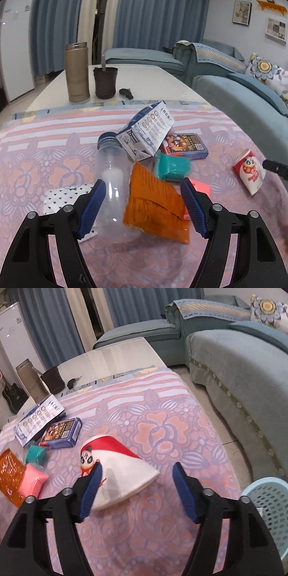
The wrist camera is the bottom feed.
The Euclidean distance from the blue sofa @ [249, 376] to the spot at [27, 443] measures 67 cm.
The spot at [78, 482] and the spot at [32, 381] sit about 50 cm from each other.
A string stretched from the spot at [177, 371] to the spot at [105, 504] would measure 123 cm.
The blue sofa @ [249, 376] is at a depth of 35 cm.
